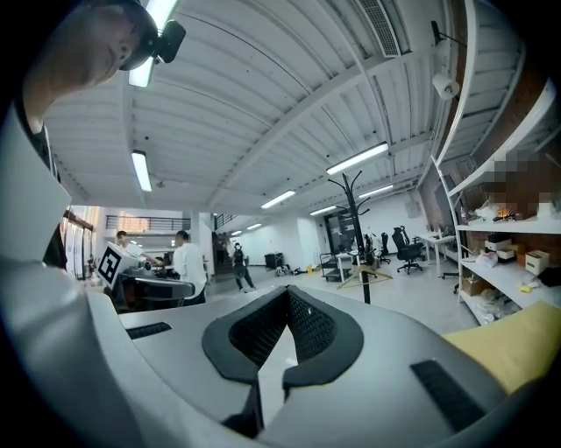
[request] Would you say pixel (193,160) is behind pixel (270,220), depth-wise, from the camera's view? (yes/no)
[reply] no
[request] distance camera pixel (378,185)
(in feet) Leave out the unit.
[reply] 13.1
[request] So how far is pixel (270,220) from pixel (252,244), in feet? Leave out the unit.
[reply] 4.8
[request] Estimate depth: pixel (252,244). (in feet) Leave out the unit.
[reply] 19.7
